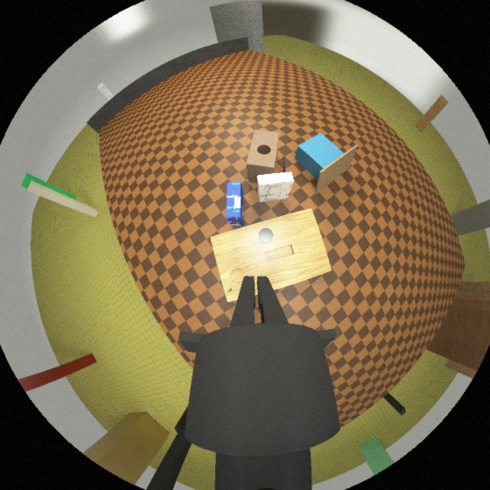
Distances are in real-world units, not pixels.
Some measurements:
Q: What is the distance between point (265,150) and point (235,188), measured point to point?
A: Roughly 11.0 cm
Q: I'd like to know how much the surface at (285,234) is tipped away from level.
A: Roughly 0°
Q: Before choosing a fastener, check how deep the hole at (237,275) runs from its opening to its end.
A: Roughly 0.3 cm
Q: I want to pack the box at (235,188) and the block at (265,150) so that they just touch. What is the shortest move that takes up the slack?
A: Roughly 3.1 cm
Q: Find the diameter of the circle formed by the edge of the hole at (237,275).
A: Roughly 3.0 cm
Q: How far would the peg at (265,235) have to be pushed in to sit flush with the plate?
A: Roughly 0.6 cm
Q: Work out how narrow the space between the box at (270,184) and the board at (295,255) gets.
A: Roughly 3.8 cm
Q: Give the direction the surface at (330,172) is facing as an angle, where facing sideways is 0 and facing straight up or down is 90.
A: Roughly 13°
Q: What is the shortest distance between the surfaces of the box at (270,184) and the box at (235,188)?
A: Roughly 3.2 cm
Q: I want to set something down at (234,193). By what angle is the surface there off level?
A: Roughly 0°
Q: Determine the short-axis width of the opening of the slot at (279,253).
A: Roughly 2.0 cm
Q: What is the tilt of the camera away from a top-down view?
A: Roughly 9°
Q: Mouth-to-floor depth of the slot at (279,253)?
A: Roughly 1.2 cm
